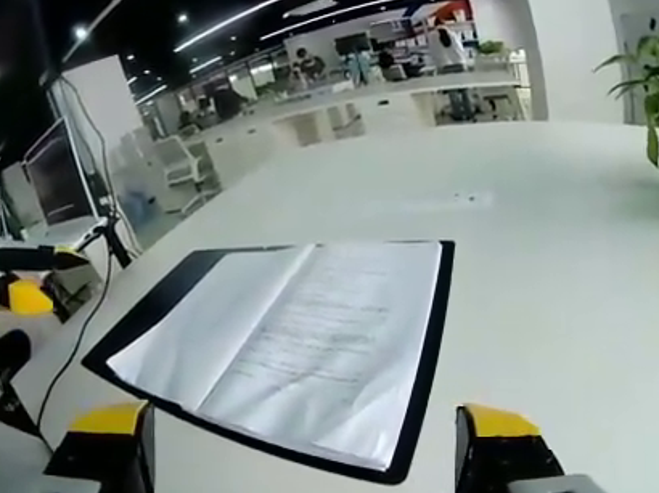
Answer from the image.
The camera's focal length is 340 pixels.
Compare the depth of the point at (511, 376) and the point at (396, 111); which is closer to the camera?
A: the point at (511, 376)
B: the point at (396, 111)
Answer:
A
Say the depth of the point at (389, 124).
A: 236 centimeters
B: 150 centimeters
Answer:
A
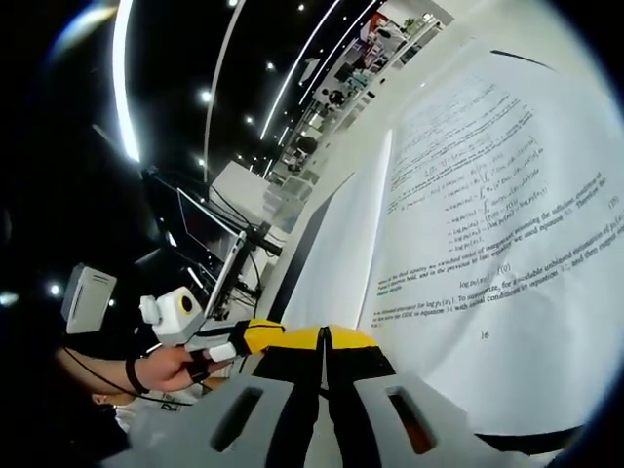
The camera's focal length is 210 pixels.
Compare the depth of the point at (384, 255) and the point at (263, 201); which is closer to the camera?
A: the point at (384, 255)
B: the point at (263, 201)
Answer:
A
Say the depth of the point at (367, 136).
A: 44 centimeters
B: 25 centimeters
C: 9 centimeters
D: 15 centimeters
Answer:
A
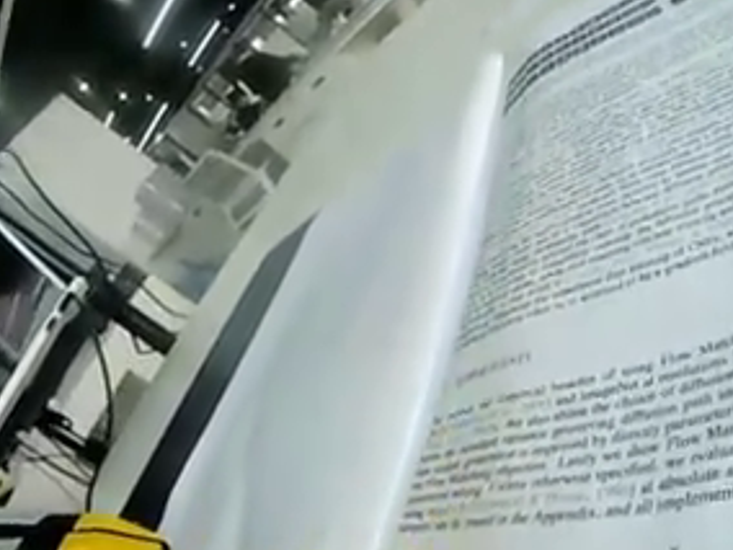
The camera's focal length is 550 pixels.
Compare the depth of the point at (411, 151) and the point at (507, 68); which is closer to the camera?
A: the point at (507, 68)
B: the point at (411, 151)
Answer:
A
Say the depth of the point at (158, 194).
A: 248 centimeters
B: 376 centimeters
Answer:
B
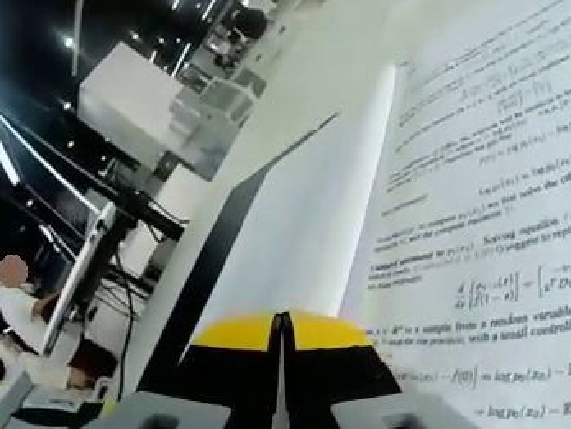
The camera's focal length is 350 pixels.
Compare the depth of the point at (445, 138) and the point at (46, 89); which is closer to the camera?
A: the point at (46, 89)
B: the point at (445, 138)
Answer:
B
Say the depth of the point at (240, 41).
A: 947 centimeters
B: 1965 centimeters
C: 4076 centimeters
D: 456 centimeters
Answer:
D
